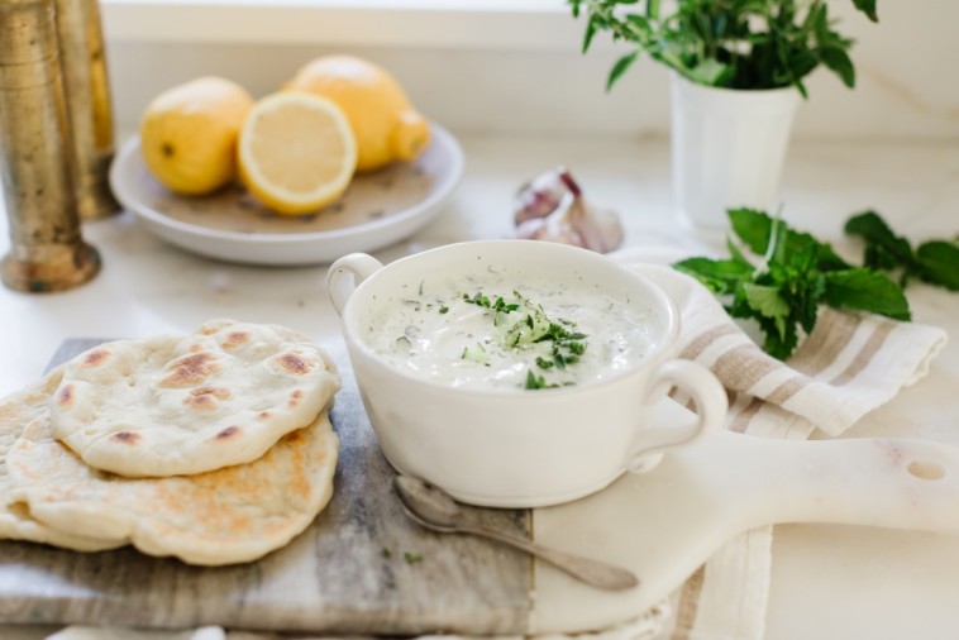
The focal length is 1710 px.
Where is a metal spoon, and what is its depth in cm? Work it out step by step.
Position in the image: (462, 521)
Edge pixels: (394, 486), (631, 587)
Size in pixels = √((631 − 394)² + (587 − 486)²) = 258 px
Real size ≈ 10.5 cm
Distance = focal length × real size ÷ size in pixels = 1710 × 10.5 ÷ 258 = 69.6 cm
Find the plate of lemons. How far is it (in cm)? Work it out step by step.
Position in the image: (287, 167)
Edge pixels: (110, 175), (462, 157)
Size in pixels = √((462 − 110)² + (175 − 157)²) = 352 px
Real size ≈ 20.0 cm
Distance = focal length × real size ÷ size in pixels = 1710 × 20.0 ÷ 352 = 97.2 cm
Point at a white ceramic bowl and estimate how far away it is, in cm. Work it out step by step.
Position in the image: (518, 419)
Edge pixels: (347, 343), (715, 426)
Size in pixels = √((715 − 347)² + (426 − 343)²) = 377 px
Real size ≈ 15.3 cm
Distance = focal length × real size ÷ size in pixels = 1710 × 15.3 ÷ 377 = 69.4 cm
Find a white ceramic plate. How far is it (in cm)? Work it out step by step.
Position in the image: (295, 235)
Edge pixels: (138, 218), (444, 200)
Size in pixels = √((444 − 138)² + (218 − 200)²) = 307 px
Real size ≈ 17.5 cm
Distance = focal length × real size ÷ size in pixels = 1710 × 17.5 ÷ 307 = 97.5 cm
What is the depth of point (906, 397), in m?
0.828
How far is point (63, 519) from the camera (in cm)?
66.9
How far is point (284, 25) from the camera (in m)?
1.088
